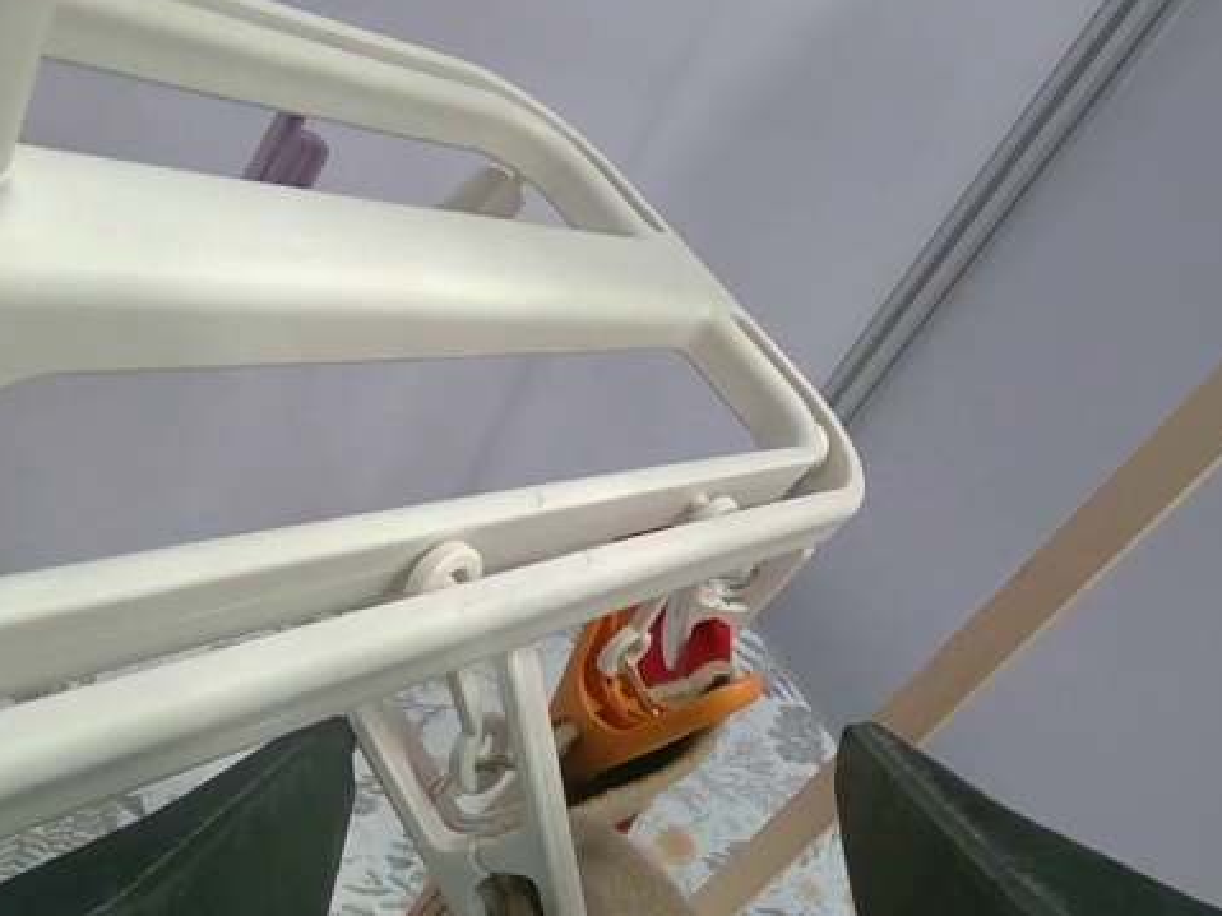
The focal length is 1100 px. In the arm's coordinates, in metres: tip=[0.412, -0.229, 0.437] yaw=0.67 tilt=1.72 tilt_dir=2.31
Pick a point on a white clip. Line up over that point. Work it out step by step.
White clip: at (508, 820)
Going straight down, the gripper lands at: (529, 831)
Gap right in the picture ≈ -0.002 m
Gap up in the picture ≈ 0.002 m
Picture right, in the arm's axes = (cos(yaw), sin(yaw)) = (cos(0.67), sin(0.67)) = (0.784, 0.621)
Picture up, in the arm's axes = (-sin(yaw), cos(yaw)) = (-0.621, 0.784)
Move = gap right × picture right + gap up × picture up = -0.002 × (0.784, 0.621) + 0.002 × (-0.621, 0.784) = (-0.003, 0.000) m
New position = tip + move = (0.412, -0.229) + (-0.003, 0.000) = (0.409, -0.229) m
Length of the move = √((-0.003)² + 0.000²) = 0.003 m
Lined up before moving (within 0.02 m)? 0.003 < 0.02, so yes
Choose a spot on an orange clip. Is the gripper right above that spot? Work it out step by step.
Orange clip: at (649, 705)
Going straight down, the gripper lands at: (529, 831)
Gap right in the picture ≈ 0.026 m
Gap up in the picture ≈ 0.044 m
Picture right, in the arm's axes = (cos(yaw), sin(yaw)) = (cos(0.67), sin(0.67)) = (0.784, 0.621)
Picture up, in the arm's axes = (-sin(yaw), cos(yaw)) = (-0.621, 0.784)
Move = gap right × picture right + gap up × picture up = 0.026 × (0.784, 0.621) + 0.044 × (-0.621, 0.784) = (-0.007, 0.051) m
New position = tip + move = (0.412, -0.229) + (-0.007, 0.051) = (0.405, -0.178) m
Length of the move = √((-0.007)² + 0.051²) = 0.051 m
Lined up (within 0.02 m)? 0.051 ≥ 0.02, so no
